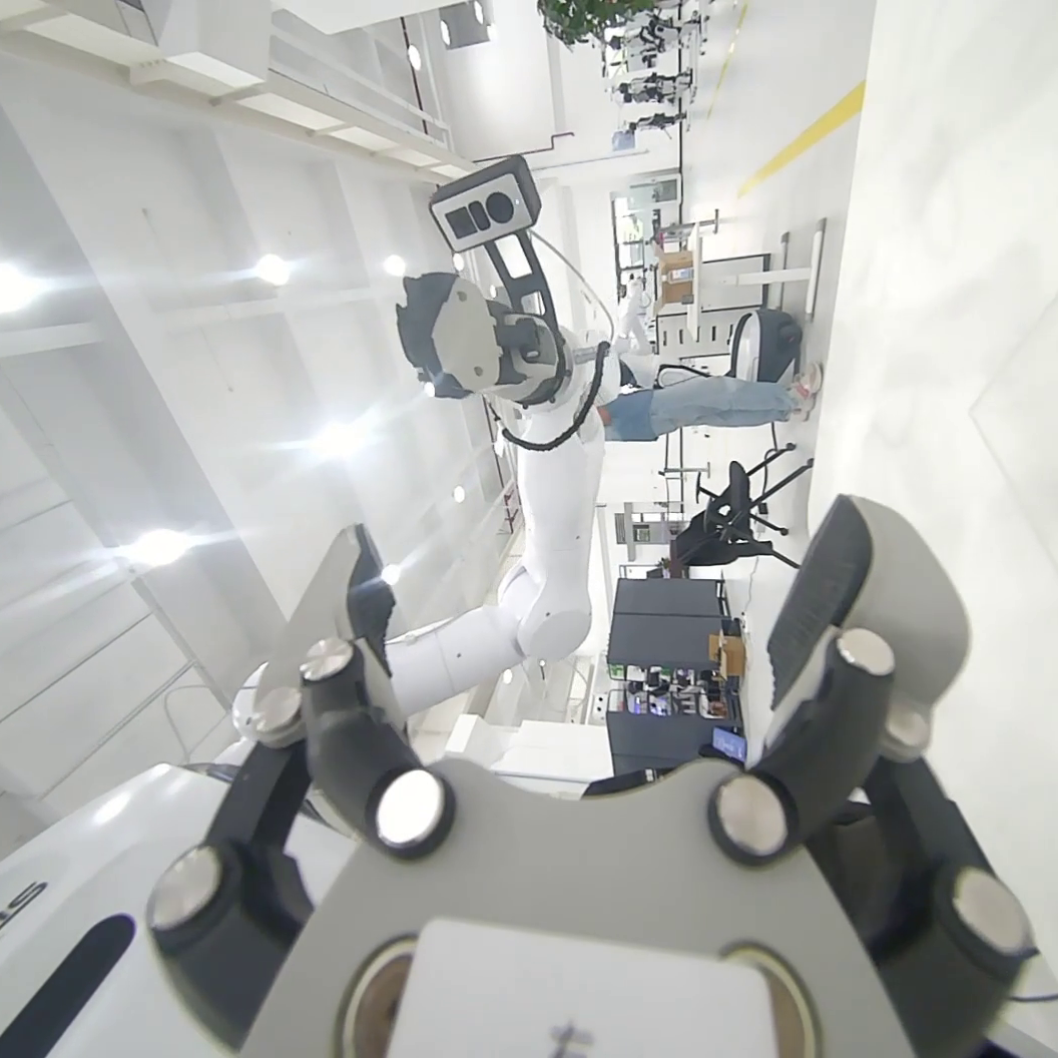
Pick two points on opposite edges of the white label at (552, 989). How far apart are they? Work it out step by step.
Actual size ~ 3.7 cm
Edges: (405, 989), (770, 989)
Size in pixels = 770 - 405 = 365 px
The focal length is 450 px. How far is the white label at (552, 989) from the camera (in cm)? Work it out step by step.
Depth = focal length * actual size / size in pixels = 450 * 3.7 / 365 = 4.6 cm
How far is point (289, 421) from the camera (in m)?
4.42
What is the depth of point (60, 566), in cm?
332.5
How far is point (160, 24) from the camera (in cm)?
347.0
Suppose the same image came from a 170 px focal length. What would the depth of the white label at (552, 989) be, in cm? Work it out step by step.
Depth = focal length * actual size / size in pixels = 170 * 3.7 / 365 = 1.7 cm
